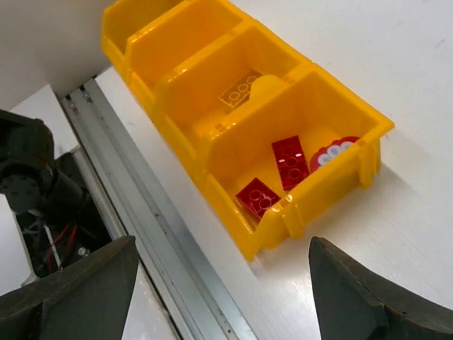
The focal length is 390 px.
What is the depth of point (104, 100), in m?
0.64
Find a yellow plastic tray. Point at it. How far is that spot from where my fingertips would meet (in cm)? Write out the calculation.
Where the fingertips would meet: pixel (221, 246), depth ≈ 14.9 cm
Yellow plastic tray: pixel (175, 28), depth ≈ 55.7 cm
Ahead = object depth - fingertip depth = 55.7 - 14.9 = 40.8 cm
Right of the fingertips ≈ -8.1 cm
Down from the fingertips ≈ -25.8 cm
Distance = √(ahead² + right² + down²) = √(40.8² + (-8.1)² + (-25.8)²) = 48.9 cm
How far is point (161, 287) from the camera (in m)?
0.43
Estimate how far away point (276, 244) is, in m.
0.40
